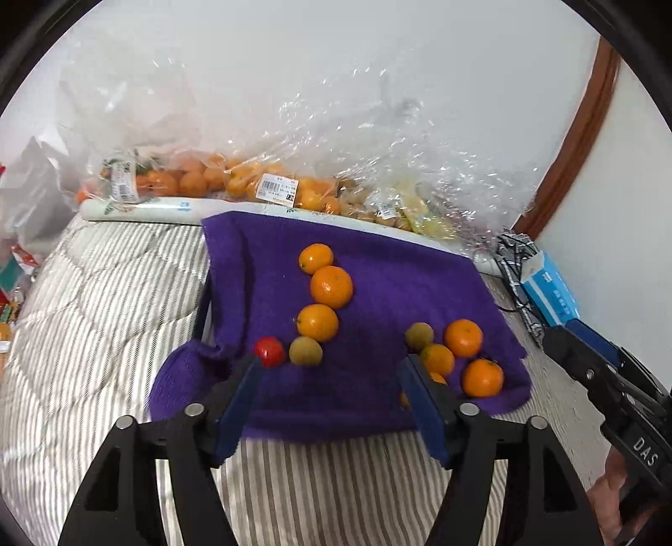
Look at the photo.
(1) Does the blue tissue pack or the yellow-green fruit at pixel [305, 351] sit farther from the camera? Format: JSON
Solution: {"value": "blue tissue pack"}
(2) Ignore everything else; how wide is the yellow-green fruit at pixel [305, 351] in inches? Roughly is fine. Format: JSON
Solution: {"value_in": 1}
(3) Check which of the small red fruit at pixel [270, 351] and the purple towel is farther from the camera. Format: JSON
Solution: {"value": "purple towel"}
